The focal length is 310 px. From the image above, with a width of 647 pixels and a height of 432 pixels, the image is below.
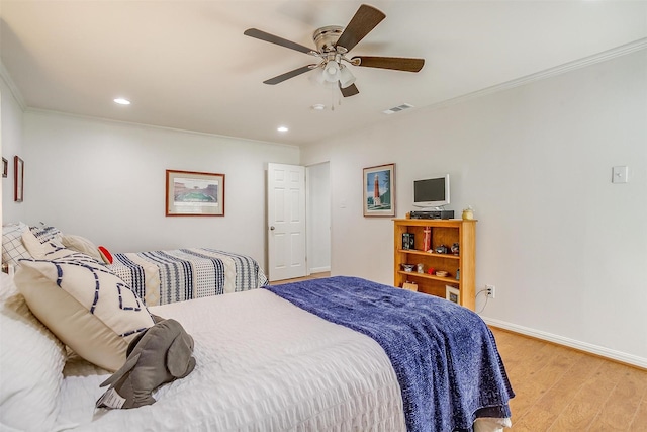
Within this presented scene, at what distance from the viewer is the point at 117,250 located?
4211 mm

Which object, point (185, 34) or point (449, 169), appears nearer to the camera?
point (185, 34)

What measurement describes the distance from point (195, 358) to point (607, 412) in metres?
2.40

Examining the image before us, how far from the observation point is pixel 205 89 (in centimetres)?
312

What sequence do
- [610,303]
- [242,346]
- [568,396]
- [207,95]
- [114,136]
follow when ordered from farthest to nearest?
[114,136], [207,95], [610,303], [568,396], [242,346]

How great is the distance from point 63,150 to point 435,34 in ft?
14.5

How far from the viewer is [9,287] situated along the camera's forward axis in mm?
1092

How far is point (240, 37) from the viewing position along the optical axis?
2227 millimetres

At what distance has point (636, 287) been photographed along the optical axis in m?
2.42

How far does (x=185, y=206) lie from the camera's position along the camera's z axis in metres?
4.72

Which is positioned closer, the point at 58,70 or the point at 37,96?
the point at 58,70

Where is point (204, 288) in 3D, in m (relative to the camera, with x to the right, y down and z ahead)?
(-1.15, 0.71, 3.00)

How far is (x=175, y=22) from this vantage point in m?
2.05

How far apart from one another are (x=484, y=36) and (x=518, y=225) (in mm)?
1791

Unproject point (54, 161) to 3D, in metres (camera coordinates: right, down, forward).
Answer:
(-3.33, -0.68, 3.82)

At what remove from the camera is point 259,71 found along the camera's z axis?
9.02 ft

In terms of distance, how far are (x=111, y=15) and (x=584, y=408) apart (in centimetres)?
384

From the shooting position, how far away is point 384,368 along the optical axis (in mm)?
1168

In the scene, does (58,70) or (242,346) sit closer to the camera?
(242,346)

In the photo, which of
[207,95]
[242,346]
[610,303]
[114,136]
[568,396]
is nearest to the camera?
[242,346]

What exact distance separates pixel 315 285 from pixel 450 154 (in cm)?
245

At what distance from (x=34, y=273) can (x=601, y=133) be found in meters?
3.71

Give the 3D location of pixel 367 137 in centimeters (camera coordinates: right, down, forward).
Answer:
(66, -118, 462)
